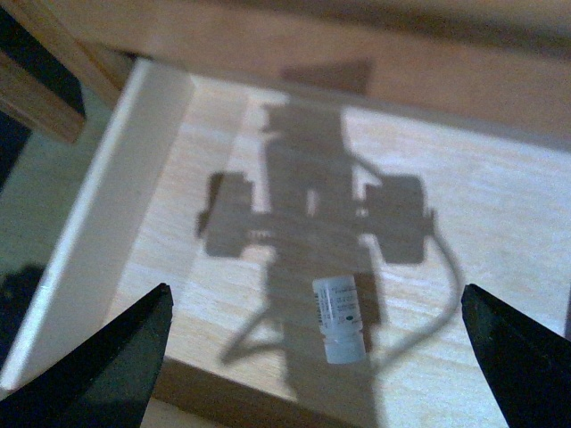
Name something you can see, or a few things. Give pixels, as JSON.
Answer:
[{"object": "white bottle", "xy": [340, 319]}]

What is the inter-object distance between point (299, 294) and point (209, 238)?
84 mm

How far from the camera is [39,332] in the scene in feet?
0.676

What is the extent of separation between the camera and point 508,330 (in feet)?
0.266

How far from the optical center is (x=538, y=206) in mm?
262

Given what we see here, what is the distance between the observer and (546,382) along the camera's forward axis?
0.236 feet

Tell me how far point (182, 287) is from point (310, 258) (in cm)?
10.2

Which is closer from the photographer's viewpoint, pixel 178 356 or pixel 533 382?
pixel 533 382

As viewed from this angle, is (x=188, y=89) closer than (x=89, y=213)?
No

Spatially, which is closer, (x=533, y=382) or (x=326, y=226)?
(x=533, y=382)

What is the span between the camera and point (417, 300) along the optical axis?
0.258 meters

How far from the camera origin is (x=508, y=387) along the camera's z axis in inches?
3.26

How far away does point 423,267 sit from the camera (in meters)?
0.263

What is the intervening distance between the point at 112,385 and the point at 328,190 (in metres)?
0.229

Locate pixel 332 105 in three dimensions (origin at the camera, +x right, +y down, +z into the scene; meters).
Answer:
(0.039, -0.094, 0.294)

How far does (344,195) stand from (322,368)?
0.429ft

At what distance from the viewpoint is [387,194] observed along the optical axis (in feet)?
0.909

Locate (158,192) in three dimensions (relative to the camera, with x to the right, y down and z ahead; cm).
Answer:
(-10.6, -2.2, 29.5)
